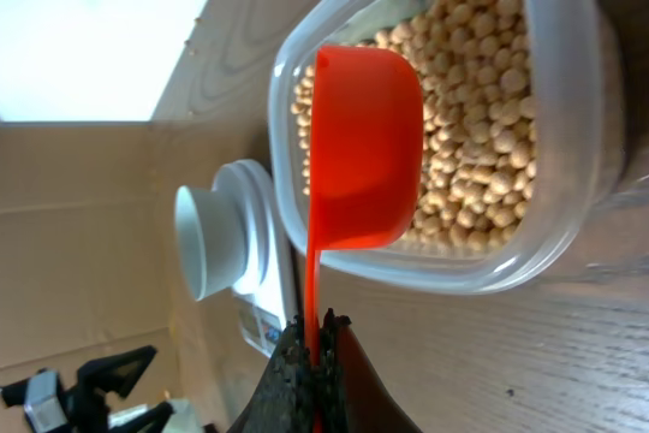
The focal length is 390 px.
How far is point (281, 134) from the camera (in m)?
0.22
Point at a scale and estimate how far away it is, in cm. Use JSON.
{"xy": [263, 276], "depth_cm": 39.0}
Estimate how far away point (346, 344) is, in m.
0.08
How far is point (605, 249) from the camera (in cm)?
14.9
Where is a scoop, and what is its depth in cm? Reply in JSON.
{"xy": [367, 90], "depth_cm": 9.7}
